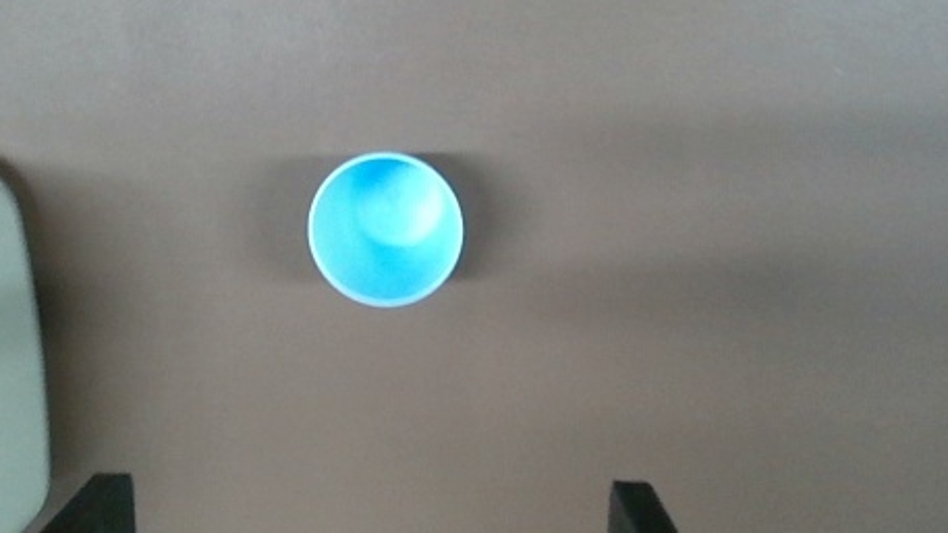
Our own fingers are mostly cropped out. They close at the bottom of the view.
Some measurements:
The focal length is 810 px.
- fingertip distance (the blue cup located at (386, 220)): 32.1 centimetres
